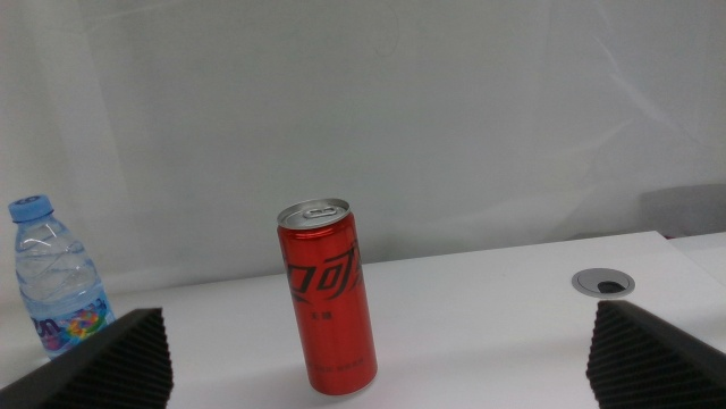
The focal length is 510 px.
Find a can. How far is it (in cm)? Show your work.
Position in the image: (329, 295)
Endpoints: (294, 304), (364, 290)
Size in pixels = sqrt((364 - 294)^2 + (304 - 290)^2) = 71 px
Physical size ≈ 5.2 cm
Depth = focal length * physical size / size in pixels = 510 * 5.2 / 71 = 37.4 cm
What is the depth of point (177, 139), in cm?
56.8
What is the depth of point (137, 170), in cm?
57.8
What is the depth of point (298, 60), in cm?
54.7
